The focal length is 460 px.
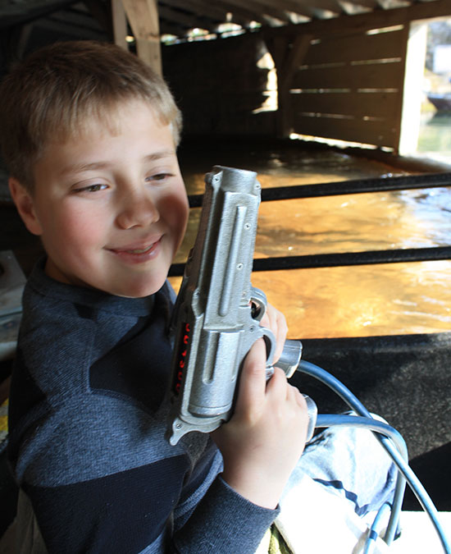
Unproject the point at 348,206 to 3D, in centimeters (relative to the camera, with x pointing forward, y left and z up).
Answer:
(464, -123, 71)

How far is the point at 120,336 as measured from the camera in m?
0.77

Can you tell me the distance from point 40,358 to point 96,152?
1.08 ft

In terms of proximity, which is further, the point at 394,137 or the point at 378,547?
the point at 394,137

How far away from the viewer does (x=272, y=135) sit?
31.9 ft

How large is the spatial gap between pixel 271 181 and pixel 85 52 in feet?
15.7

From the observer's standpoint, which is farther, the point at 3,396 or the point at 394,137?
the point at 394,137

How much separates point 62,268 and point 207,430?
1.22ft

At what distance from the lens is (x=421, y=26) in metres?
6.19

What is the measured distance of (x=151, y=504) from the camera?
67cm

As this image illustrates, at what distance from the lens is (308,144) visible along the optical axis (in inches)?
334

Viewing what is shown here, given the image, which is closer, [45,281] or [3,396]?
[45,281]

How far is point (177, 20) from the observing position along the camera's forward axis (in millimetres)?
8852

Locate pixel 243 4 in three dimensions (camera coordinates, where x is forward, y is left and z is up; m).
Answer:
(6.96, -0.28, 4.11)

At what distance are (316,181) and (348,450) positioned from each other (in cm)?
452

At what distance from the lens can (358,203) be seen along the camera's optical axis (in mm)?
4715

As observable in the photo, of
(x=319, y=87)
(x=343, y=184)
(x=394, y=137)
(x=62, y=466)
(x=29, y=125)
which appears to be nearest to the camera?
(x=62, y=466)

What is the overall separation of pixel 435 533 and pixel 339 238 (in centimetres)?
283

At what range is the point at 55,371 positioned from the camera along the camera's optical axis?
26.0 inches

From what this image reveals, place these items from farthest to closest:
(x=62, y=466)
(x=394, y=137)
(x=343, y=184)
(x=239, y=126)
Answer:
(x=239, y=126) > (x=394, y=137) > (x=343, y=184) > (x=62, y=466)

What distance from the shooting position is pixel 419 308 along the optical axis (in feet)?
8.72

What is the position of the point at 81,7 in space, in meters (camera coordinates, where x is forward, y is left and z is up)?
(7.89, 2.46, 4.60)

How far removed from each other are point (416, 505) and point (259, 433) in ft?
3.26
